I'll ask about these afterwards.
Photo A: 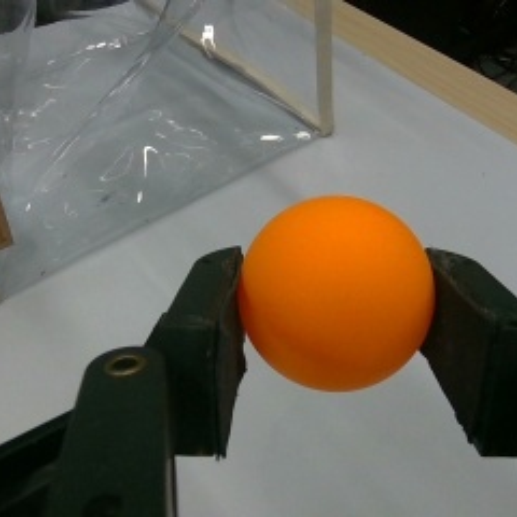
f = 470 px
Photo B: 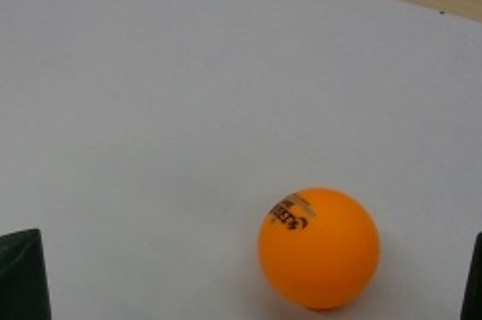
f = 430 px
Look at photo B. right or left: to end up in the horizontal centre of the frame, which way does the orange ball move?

left

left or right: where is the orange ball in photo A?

right

